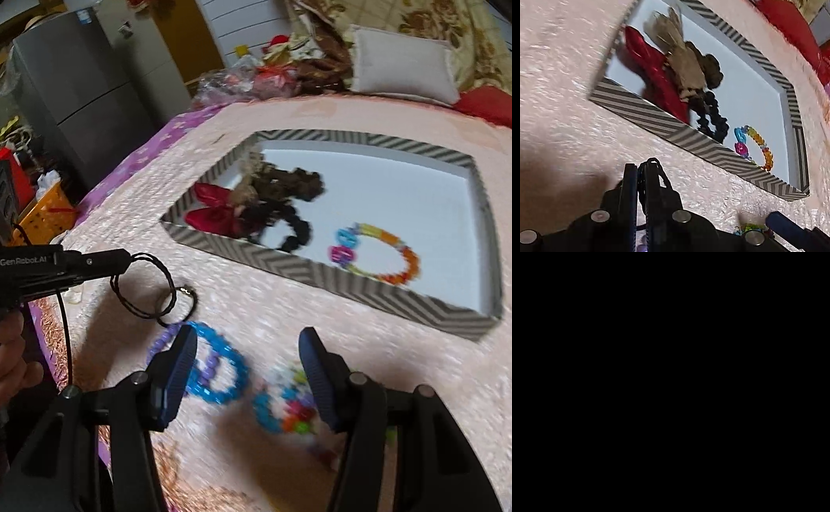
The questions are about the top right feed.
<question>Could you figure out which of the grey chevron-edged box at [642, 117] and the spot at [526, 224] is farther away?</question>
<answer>grey chevron-edged box at [642, 117]</answer>
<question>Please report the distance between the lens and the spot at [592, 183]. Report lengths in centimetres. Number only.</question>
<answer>16.5</answer>
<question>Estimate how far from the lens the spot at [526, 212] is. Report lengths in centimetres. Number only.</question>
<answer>12.6</answer>
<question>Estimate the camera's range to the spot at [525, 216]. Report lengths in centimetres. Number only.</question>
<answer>12.4</answer>
